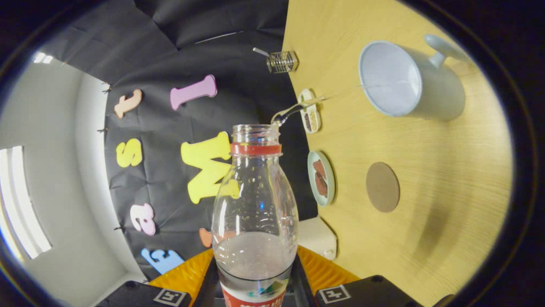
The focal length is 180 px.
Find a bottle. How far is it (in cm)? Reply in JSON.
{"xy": [255, 220], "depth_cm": 9.2}
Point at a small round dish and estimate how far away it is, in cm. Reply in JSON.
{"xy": [321, 178], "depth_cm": 56.3}
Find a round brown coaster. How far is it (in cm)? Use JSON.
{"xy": [382, 187], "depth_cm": 26.1}
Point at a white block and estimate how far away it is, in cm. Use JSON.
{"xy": [318, 237], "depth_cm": 51.7}
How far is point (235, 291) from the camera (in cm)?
9.7
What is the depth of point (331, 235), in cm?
51.2
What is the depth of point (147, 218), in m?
1.04
